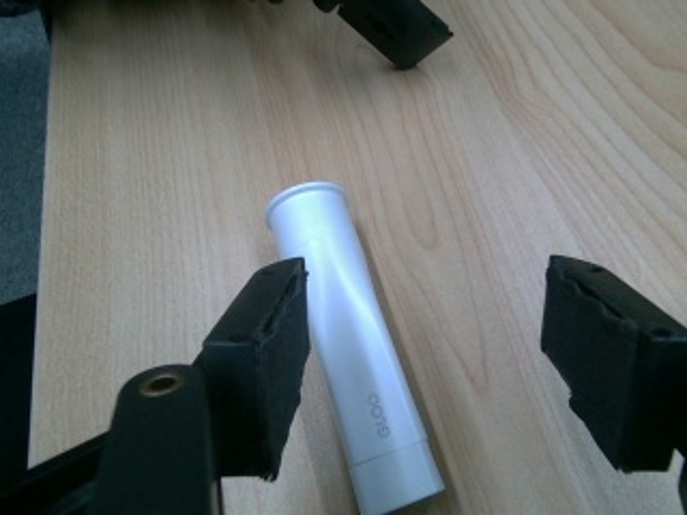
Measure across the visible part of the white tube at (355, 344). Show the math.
True span ≈ 1.9 cm
Opposite edges: (318, 357), (387, 333)
Span in the image = √((387 − 318)² + (357 − 333)²) = 73 px
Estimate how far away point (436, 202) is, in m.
0.163
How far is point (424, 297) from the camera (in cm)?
14.7
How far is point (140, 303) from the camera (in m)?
0.145
